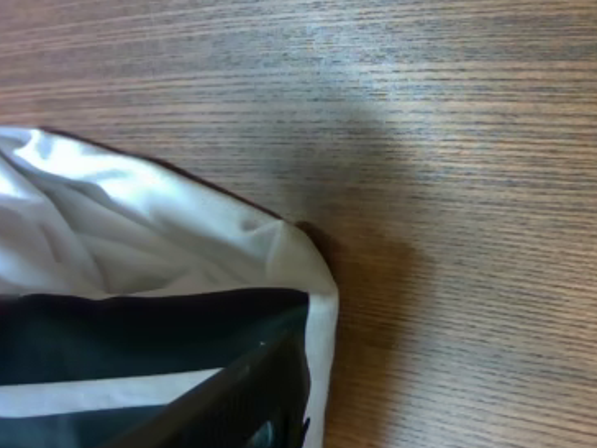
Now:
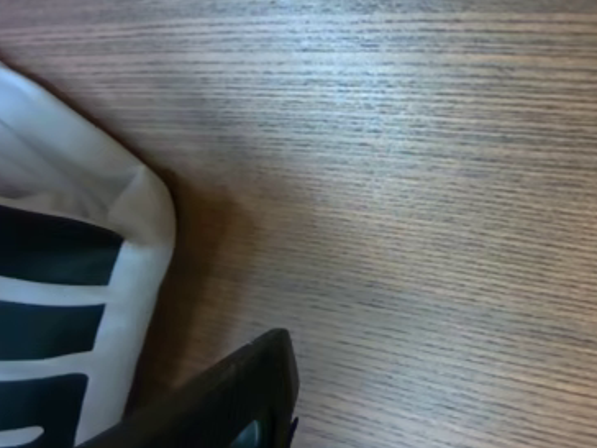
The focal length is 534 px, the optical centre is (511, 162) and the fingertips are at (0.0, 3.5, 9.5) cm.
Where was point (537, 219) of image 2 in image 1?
[544, 260]
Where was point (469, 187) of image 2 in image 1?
[477, 230]
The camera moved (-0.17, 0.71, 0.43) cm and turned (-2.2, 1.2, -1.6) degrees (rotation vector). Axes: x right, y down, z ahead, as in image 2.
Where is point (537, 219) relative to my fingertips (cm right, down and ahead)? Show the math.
In image 1: (544, 260)
Lens distortion: small
Without the rotation = (544, 260) rotated by (2.2, -1.2, 1.6) degrees = (530, 240)
Shift in y = 240 − 219 = 21 px
Pixels from centre = 240 − 162 = 78 px
Depth = (focal length × move down − pixels from centre × move ahead) ÷ shift = (534 × 0.71 − 78 × 0.43) ÷ 21 = (379.14 − 33.54) ÷ 21 = 345.6 ÷ 21 = 16.5 cm
Right of the camera = (x − centre x) × depth ÷ focal length = (537 − 511) × 16.5 ÷ 534 = 0.8 cm
Down from the camera = (y − centre y) × depth ÷ focal length = (219 − 162) × 16.5 ÷ 534 = 1.8 cm
From the fingertips = (right, down, depth) − fingertips = (0.8, 1.8, 16.5) − (0.0, 3.5, 9.5) = (0.8, -1.7, 7.0) cm
Would closing now pinch that exact spot? no
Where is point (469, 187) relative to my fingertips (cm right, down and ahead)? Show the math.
In image 1: (477, 230)
Lens distortion: small
Without the rotation = (477, 230) rotated by (2.2, -1.2, 1.6) degrees = (464, 208)
Shift in y = 208 − 187 = 21 px
Pixels from centre = 208 − 162 = 46 px
Depth = (focal length × move down − pixels from centre × move ahead) ÷ shift = (534 × 0.71 − 46 × 0.43) ÷ 21 = (379.14 − 19.78) ÷ 21 = 359.36 ÷ 21 = 17.1 cm
Right of the camera = (x − centre x) × depth ÷ focal length = (469 − 511) × 17.1 ÷ 534 = -1.3 cm
Down from the camera = (y − centre y) × depth ÷ focal length = (187 − 162) × 17.1 ÷ 534 = 0.8 cm
From the fingertips = (right, down, depth) − fingertips = (-1.3, 0.8, 17.1) − (0.0, 3.5, 9.5) = (-1.3, -2.7, 7.6) cm
Would closing now pinch that exact spot? no
